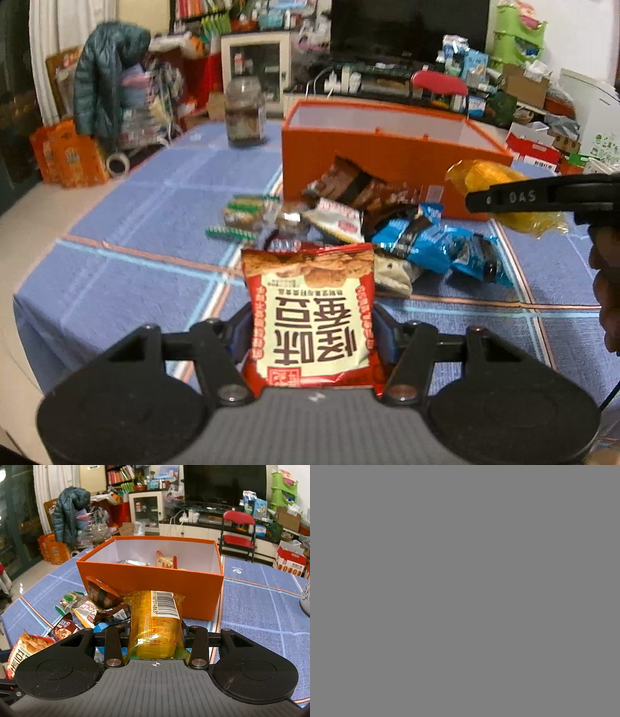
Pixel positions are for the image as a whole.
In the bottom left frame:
distance from camera to the spot at pixel (147, 480), in centimetres? Leave out the unit.
149.4
distance from camera to the spot at pixel (42, 624), in centimetres? Leave out the unit.
26.1
distance from camera to the spot at pixel (255, 488), in centimetres? Leave out the unit.
106.1
distance from camera to the orange box located at (151, 583), in centimetres? Leave out the unit.
24.4
distance from camera to the yellow wrapped snack located at (155, 620), in centimetres? Leave out the unit.
10.4
distance from camera to the spot at pixel (65, 495), in centimetres? Leave out the unit.
103.2
From this vantage point, how far off is the spot at pixel (103, 553), in centimetres? Leave out the unit.
36.1
